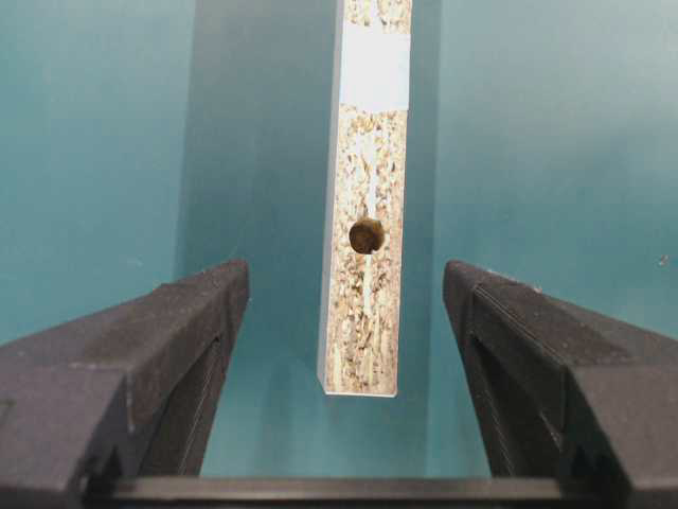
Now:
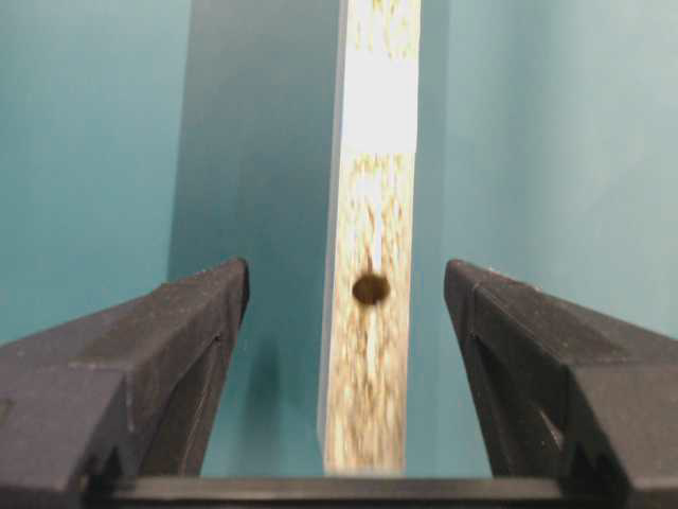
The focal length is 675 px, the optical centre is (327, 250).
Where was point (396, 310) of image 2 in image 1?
[390, 251]
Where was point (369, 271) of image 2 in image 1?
[364, 216]
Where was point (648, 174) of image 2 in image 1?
[626, 141]
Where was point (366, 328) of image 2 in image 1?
[361, 268]
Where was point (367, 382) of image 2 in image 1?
[363, 315]
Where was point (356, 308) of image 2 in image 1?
[353, 250]
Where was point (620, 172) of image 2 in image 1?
[599, 139]
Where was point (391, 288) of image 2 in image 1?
[385, 232]
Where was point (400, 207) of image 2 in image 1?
[394, 160]
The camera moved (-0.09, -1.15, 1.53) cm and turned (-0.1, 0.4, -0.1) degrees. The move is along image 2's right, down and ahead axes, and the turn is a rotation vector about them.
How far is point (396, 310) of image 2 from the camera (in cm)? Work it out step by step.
Match in image 1: (390, 251)
Lens distortion: small
Without the rotation = (390, 251) rotated by (0.1, -0.4, 0.1) degrees = (385, 250)
Parallax in y = 250 − 310 = -60 px
Pixels from centre = 250 − 250 = 0 px
Depth = (focal length × move down − pixels from centre × move ahead) ÷ parallax = (675 × (-1.15) − 0 × 1.53) ÷ (-60) = (-776.25 − 0) ÷ (-60) = -776.25 ÷ (-60) = 12.9 cm
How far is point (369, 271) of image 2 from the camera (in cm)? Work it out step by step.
Match in image 1: (364, 216)
Lens distortion: small
Without the rotation = (364, 216) rotated by (0.1, -0.4, 0.1) degrees = (359, 215)
Parallax in y = 215 − 271 = -56 px
Pixels from centre = 215 − 250 = -35 px
Depth = (focal length × move down − pixels from centre × move ahead) ÷ parallax = (675 × (-1.15) − (-35) × 1.53) ÷ (-56) = (-776.25 − (-53.55)) ÷ (-56) = -722.7 ÷ (-56) = 12.9 cm
